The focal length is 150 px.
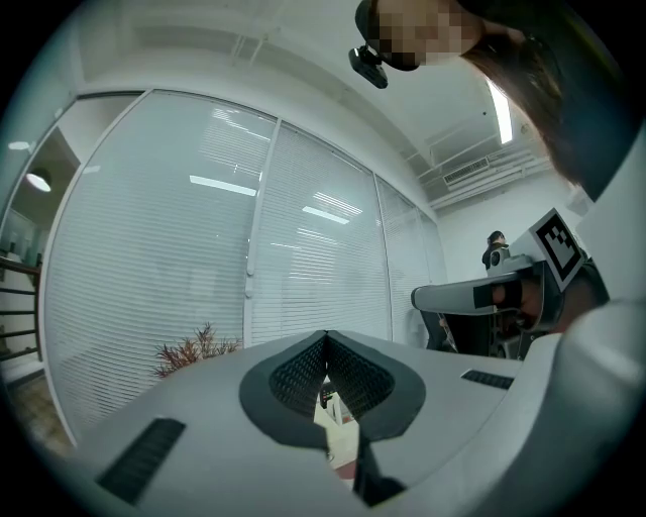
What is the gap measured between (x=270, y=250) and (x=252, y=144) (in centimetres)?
73.3

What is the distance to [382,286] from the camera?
122.9cm

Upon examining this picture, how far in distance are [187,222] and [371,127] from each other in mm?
2960

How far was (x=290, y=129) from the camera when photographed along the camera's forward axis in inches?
39.72

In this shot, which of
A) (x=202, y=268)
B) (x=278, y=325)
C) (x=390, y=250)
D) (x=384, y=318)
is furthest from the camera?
(x=390, y=250)

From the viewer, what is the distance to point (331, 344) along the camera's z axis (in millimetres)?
94

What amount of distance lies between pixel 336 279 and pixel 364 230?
53.0 centimetres

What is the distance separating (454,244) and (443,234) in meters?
0.33

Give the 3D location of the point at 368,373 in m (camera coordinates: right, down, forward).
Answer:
(0.022, 0.058, 0.065)

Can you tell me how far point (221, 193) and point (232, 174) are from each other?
0.14m

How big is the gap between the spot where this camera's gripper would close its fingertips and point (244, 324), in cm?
67.6

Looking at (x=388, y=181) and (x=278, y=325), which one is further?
(x=388, y=181)

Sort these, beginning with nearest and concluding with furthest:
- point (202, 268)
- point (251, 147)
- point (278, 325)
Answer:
1. point (202, 268)
2. point (278, 325)
3. point (251, 147)

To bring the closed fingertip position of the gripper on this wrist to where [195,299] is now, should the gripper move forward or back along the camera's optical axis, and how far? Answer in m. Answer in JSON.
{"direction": "forward", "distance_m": 0.411}

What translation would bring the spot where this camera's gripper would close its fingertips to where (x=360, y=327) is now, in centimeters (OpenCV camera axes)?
(23.6, 43.0, 88.1)

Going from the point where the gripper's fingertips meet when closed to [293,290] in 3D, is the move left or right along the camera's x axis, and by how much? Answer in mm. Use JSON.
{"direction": "left", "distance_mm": 179}

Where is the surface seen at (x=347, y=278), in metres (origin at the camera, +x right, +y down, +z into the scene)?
(0.149, 0.135, 1.016)

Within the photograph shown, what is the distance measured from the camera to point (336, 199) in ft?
3.69

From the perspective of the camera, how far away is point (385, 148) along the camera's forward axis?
6.895 feet

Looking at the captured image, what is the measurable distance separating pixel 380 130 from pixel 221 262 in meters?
3.06

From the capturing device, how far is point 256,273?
27.45 inches

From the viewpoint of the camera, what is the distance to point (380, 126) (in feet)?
6.73

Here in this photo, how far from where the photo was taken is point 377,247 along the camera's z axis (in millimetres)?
1293

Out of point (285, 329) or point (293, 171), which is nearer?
point (285, 329)

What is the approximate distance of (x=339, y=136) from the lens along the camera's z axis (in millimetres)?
1385

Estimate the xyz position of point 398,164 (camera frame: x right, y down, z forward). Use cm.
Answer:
(126.0, -164.1, 225.8)

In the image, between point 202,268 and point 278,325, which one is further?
point 278,325
